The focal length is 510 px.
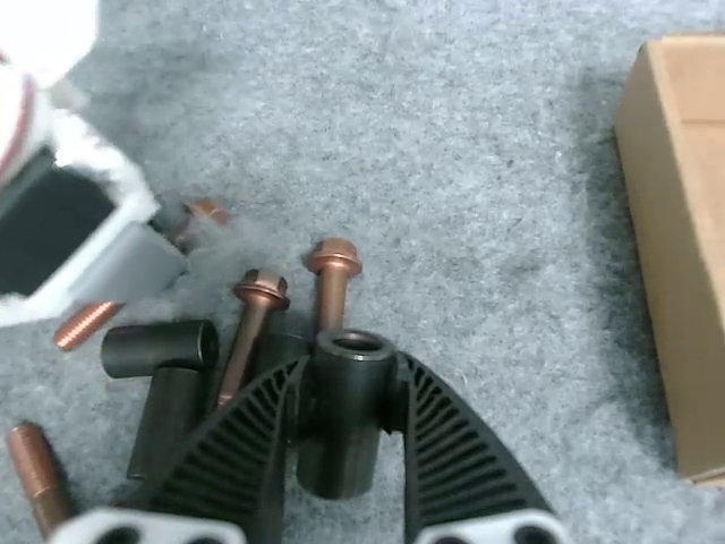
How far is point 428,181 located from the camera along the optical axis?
0.207m

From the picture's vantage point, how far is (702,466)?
0.441ft

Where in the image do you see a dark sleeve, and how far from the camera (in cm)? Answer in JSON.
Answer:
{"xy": [342, 421], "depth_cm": 12.0}

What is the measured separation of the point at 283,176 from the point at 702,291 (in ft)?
0.501

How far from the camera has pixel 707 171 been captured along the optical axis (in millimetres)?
201

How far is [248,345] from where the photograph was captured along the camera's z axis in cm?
16.6

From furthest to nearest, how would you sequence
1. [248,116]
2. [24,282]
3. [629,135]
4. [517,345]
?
[248,116]
[629,135]
[517,345]
[24,282]

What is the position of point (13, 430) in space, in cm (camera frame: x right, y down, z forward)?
(-11.4, 5.0, 16.1)

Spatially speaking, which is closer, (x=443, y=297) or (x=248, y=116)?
(x=443, y=297)

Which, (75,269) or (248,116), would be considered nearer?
(75,269)

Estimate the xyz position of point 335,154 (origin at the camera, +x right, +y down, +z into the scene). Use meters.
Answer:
(-0.017, -0.050, 0.216)

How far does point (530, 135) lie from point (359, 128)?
0.073 m

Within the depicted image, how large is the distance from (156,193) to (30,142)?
0.113 meters

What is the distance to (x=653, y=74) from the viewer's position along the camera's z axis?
6.95 inches

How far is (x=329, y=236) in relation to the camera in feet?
0.645

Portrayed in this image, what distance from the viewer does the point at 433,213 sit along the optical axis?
19.9 centimetres

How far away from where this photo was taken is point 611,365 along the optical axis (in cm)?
16.6

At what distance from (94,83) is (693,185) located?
25.4cm
